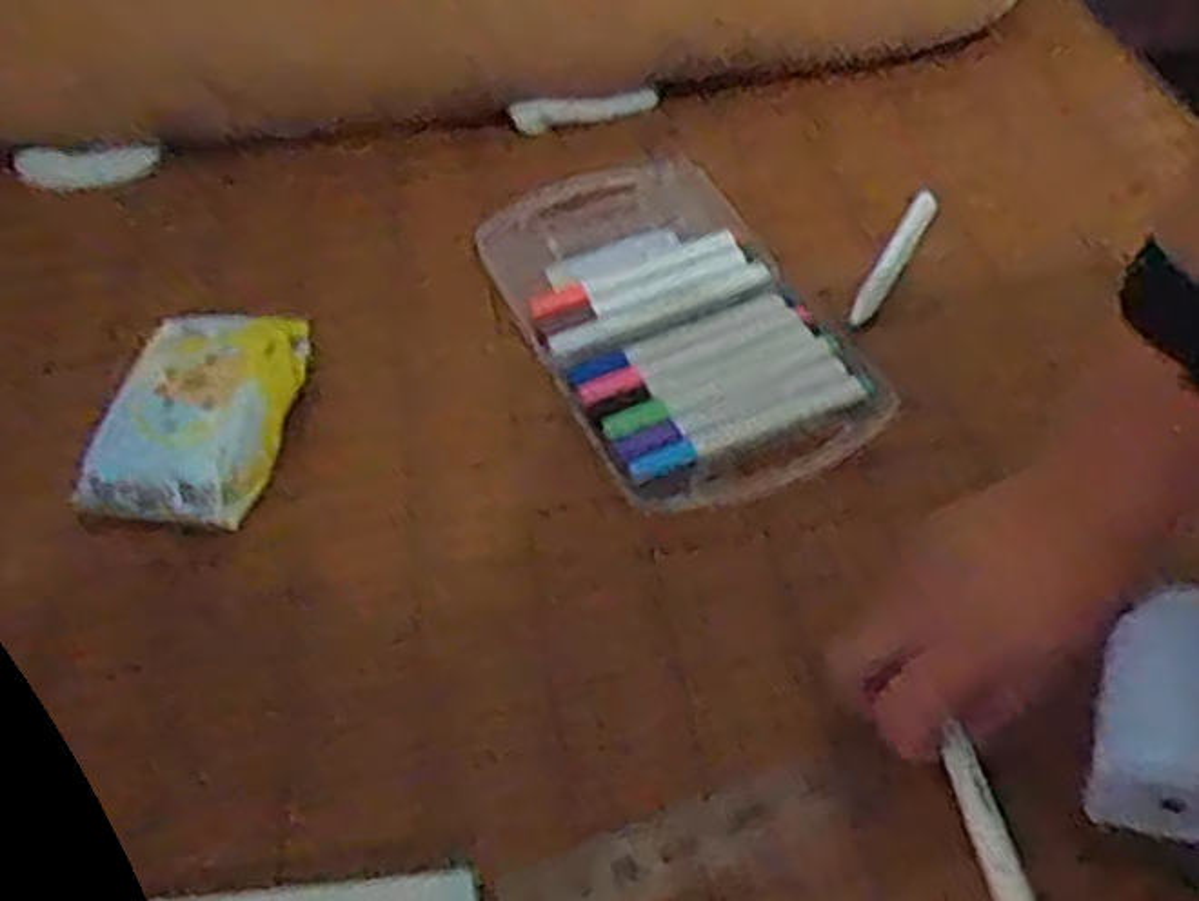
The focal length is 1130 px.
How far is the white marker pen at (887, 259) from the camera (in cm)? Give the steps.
Edges: (933, 192), (850, 328)
Real size across the view ≈ 8.7 cm
Apparent size = √((933 − 850)² + (328 − 192)²) = 159 px
Distance from the camera = focal length × real size ÷ apparent size = 1130 × 8.7 ÷ 159 = 61.8 cm
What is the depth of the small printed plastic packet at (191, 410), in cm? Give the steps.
Edges: (73, 505), (308, 322)
Real size across the view ≈ 14.8 cm
Apparent size = √((308 − 73)² + (505 − 322)²) = 298 px
Distance from the camera = focal length × real size ÷ apparent size = 1130 × 14.8 ÷ 298 = 56.1 cm
